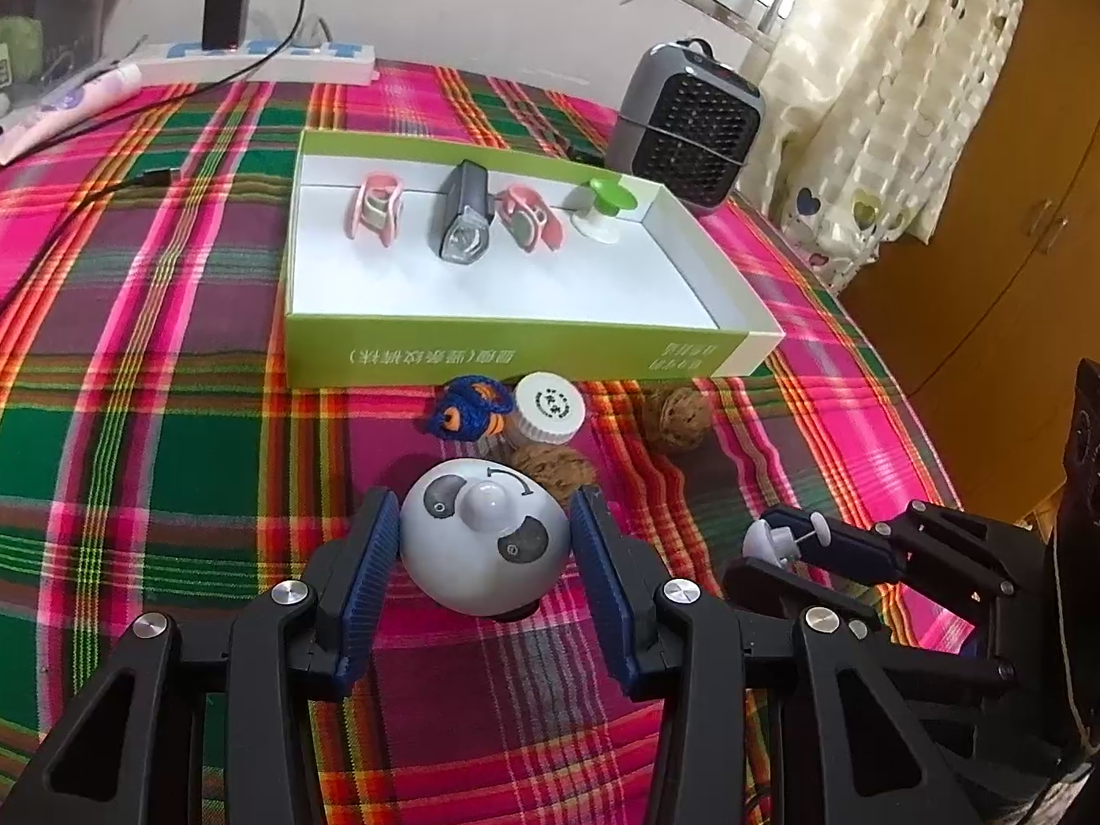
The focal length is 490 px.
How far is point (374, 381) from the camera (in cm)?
16.8
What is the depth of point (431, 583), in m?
0.110
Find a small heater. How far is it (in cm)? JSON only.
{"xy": [687, 128], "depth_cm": 30.7}
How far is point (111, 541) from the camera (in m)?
0.109
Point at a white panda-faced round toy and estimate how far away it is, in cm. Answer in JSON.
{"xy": [485, 541], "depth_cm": 10.8}
